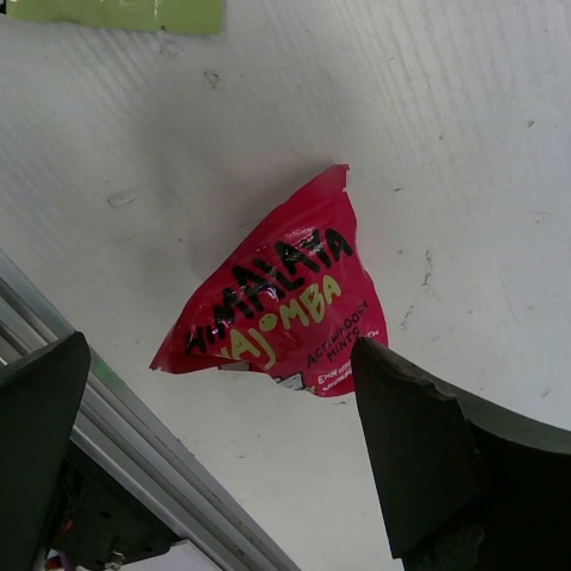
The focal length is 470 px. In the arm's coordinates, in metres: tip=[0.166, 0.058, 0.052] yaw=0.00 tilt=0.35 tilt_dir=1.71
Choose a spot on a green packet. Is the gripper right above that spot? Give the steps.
Green packet: pixel (188, 20)
Where the gripper would land: (220, 330)
Offset right in the picture ≈ -0.010 m
Offset up in the picture ≈ 0.090 m
Picture right, in the arm's axes = (cos(yaw), sin(yaw)) = (cos(0.00), sin(0.00)) = (1.000, 0.000)
Picture up, in the arm's axes = (-sin(yaw), cos(yaw)) = (0.000, 1.000)
Move = offset right × picture right + offset up × picture up = -0.010 × (1.000, 0.000) + 0.090 × (0.000, 1.000) = (-0.010, 0.090) m
New position = tip + move = (0.166, 0.058) + (-0.010, 0.090) = (0.156, 0.148) m
Length of the move = √((-0.010)² + 0.090²) = 0.091 m
Lined up (within 0.02 m)? 0.091 ≥ 0.02, so no
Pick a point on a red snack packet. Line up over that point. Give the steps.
Red snack packet: pixel (287, 306)
Where the gripper would land: (220, 330)
Offset right in the picture ≈ 0.022 m
Offset up in the picture ≈ 0.007 m
Picture right, in the arm's axes = (cos(yaw), sin(yaw)) = (cos(0.00), sin(0.00)) = (1.000, 0.000)
Picture up, in the arm's axes = (-sin(yaw), cos(yaw)) = (0.000, 1.000)
Move = offset right × picture right + offset up × picture up = 0.022 × (1.000, 0.000) + 0.007 × (0.000, 1.000) = (0.022, 0.007) m
New position = tip + move = (0.166, 0.058) + (0.022, 0.007) = (0.188, 0.065) m
Length of the move = √(0.022² + 0.007²) = 0.023 m
Lined up to begin with (within 0.02 m)? 0.023 ≥ 0.02, so no
